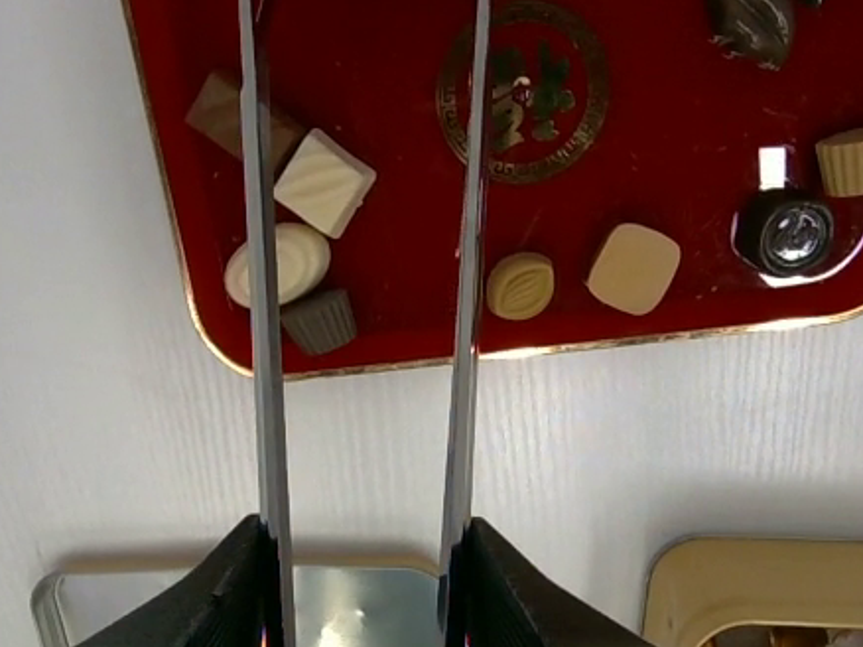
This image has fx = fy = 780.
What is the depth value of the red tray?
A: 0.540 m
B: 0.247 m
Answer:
B: 0.247 m
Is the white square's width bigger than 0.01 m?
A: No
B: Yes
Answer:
B: Yes
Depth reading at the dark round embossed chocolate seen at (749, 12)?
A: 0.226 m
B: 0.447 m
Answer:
A: 0.226 m
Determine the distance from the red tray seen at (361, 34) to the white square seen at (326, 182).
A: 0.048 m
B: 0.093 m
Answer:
A: 0.048 m
